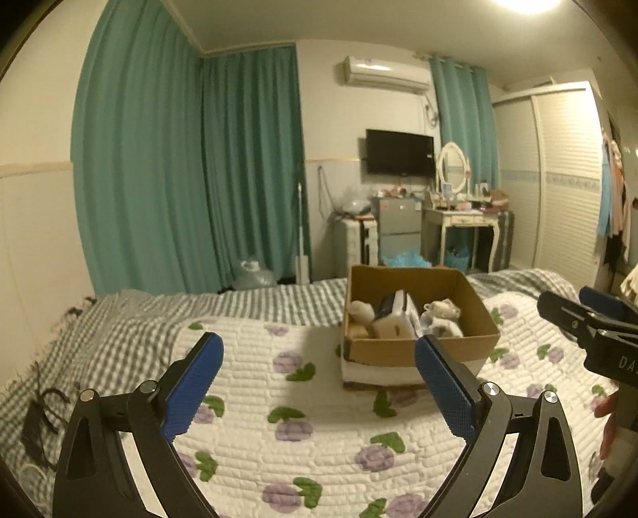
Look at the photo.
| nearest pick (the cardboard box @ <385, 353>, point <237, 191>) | The cardboard box @ <385, 353>. |
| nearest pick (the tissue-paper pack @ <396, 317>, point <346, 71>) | The tissue-paper pack @ <396, 317>. |
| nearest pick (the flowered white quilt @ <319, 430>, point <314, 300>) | The flowered white quilt @ <319, 430>. |
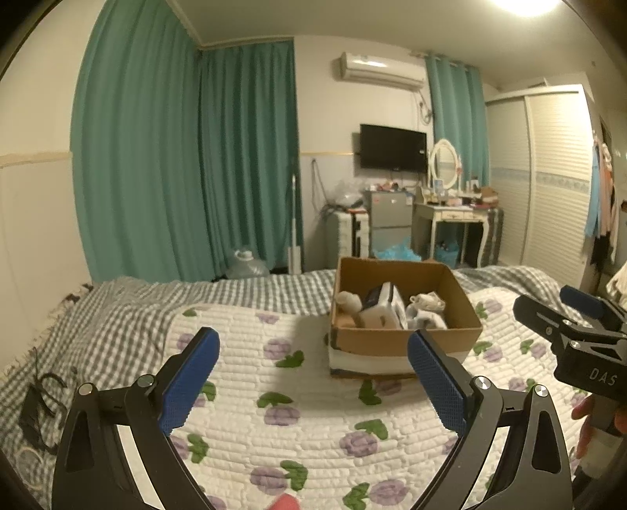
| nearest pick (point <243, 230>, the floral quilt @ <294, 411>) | The floral quilt @ <294, 411>. |
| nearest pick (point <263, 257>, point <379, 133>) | Point <379, 133>. |
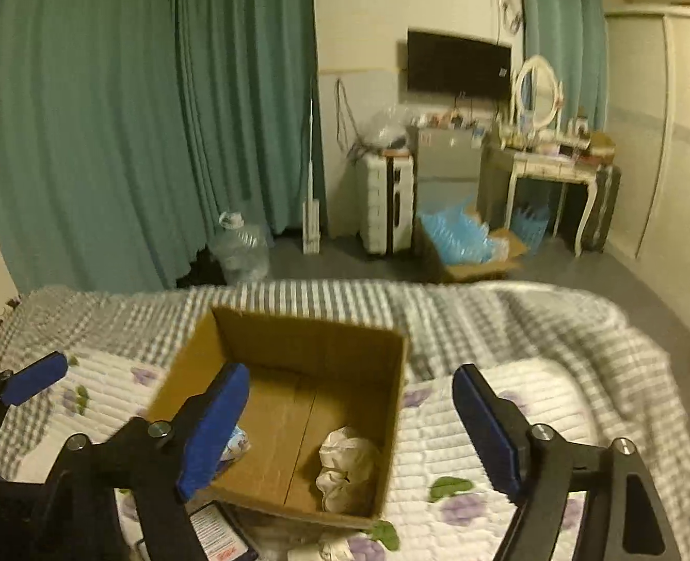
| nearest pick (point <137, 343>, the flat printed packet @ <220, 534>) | The flat printed packet @ <220, 534>. |
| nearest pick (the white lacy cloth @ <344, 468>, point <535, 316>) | The white lacy cloth @ <344, 468>. |
